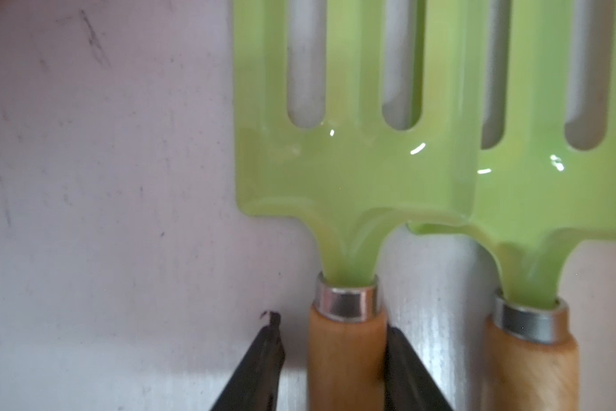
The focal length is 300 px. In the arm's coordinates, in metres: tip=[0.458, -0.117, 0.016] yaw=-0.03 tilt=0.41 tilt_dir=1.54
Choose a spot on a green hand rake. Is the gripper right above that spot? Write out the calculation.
Green hand rake: at (355, 173)
Spot straight below the gripper: (327, 344)
Error right in the image ≈ 0.007 m
Error up in the image ≈ 0.052 m
Image right, in the arm's axes = (cos(yaw), sin(yaw)) = (cos(-0.03), sin(-0.03)) = (1.000, -0.030)
Image up, in the arm's axes = (-sin(yaw), cos(yaw)) = (0.030, 1.000)
Move = error right · image right + error up · image up = 0.007 · (1.000, -0.030) + 0.052 · (0.030, 1.000) = (0.009, 0.052) m
New position = tip + move = (0.458, -0.117) + (0.009, 0.052) = (0.467, -0.065) m
Length of the move = √(0.009² + 0.052²) = 0.053 m
Lined up (within 0.02 m)? 0.053 ≥ 0.02, so no
